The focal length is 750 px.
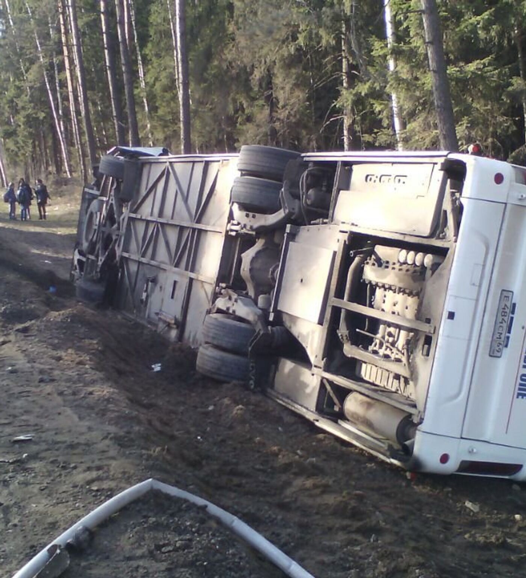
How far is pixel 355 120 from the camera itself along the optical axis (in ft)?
65.7

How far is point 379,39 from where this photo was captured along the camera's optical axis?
15.6 m

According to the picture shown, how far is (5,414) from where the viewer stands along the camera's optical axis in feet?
18.2

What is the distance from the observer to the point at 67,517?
3842 mm

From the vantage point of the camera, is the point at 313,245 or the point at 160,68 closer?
the point at 313,245

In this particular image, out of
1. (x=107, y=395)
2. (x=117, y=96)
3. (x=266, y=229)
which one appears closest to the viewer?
(x=107, y=395)

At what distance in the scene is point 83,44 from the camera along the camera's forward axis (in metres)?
43.2

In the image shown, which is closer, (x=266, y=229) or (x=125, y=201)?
(x=266, y=229)

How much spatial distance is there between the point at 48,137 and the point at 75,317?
51097 mm

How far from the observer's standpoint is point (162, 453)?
4.93m

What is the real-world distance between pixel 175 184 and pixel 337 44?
12.2 metres

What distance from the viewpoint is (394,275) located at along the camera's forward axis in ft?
18.7

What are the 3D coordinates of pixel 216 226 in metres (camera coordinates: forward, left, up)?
(8.71, 0.54, 0.73)

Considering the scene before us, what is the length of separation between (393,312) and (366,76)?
11265mm

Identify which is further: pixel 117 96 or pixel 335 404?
pixel 117 96

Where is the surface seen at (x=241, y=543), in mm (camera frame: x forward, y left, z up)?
(3730, 110, -1271)

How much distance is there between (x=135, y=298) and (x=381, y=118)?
8.60 meters

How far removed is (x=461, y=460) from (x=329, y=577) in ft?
5.77

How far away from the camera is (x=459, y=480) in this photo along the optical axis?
551 centimetres

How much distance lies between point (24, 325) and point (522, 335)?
572 cm

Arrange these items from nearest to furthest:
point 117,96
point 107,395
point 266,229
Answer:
point 107,395 < point 266,229 < point 117,96

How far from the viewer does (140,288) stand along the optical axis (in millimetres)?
11094

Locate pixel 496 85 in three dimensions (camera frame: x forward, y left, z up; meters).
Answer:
(12.70, -3.96, 3.46)
